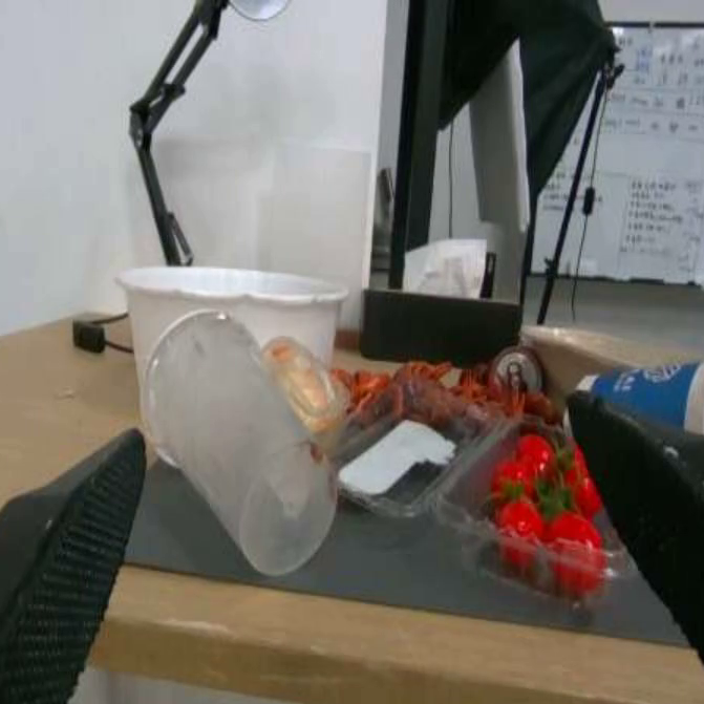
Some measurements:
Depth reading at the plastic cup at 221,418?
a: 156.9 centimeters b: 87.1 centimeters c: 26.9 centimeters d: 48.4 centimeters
c
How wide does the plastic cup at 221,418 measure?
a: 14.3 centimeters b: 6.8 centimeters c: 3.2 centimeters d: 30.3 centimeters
b
